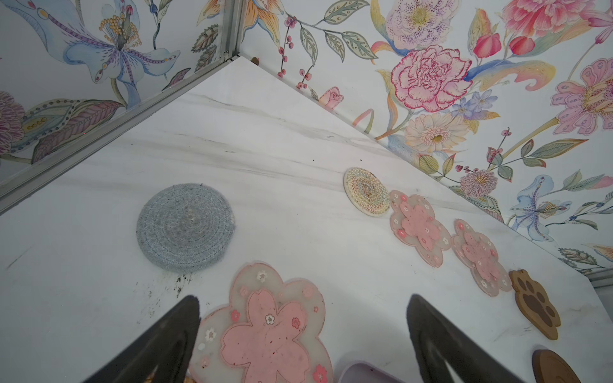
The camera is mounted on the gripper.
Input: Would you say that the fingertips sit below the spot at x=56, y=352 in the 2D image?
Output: no
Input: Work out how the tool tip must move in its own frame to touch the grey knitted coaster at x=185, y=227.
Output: left 14.1 cm; down 7.1 cm; forward 15.4 cm
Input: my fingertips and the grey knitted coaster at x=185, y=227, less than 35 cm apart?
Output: yes
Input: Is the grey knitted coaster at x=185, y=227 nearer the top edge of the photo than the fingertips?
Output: yes
